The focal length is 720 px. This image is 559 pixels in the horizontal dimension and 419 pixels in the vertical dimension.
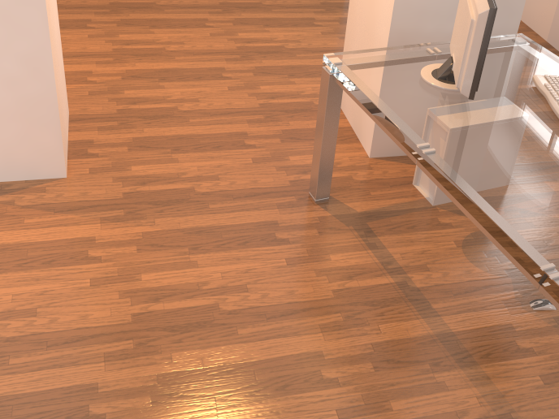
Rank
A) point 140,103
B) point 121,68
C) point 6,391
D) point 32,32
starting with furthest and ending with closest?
point 121,68
point 140,103
point 32,32
point 6,391

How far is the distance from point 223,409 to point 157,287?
654 millimetres

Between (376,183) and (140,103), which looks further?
(140,103)

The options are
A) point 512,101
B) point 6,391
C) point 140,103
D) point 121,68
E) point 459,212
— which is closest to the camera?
point 6,391

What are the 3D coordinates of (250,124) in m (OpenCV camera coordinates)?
(-0.16, -0.47, 4.03)

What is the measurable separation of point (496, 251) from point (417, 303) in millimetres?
557

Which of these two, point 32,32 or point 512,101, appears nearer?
point 512,101

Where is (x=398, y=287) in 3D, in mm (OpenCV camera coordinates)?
(502, 330, 3027)

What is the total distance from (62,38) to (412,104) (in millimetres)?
2854

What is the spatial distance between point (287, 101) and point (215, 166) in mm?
817

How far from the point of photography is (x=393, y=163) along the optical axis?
3.80 metres

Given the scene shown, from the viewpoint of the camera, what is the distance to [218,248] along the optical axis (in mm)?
3167

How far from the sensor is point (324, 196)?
348 centimetres

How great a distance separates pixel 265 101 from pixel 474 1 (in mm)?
1807

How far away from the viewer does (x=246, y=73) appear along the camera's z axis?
454cm

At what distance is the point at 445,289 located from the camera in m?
3.04

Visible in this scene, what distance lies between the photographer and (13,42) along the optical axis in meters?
3.07

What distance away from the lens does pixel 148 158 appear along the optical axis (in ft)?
12.1

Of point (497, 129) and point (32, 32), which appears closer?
point (497, 129)

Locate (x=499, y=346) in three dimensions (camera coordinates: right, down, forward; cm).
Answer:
(86, 54, 279)

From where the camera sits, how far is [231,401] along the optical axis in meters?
2.52

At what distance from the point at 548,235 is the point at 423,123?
2.31 ft

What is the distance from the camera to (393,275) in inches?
122
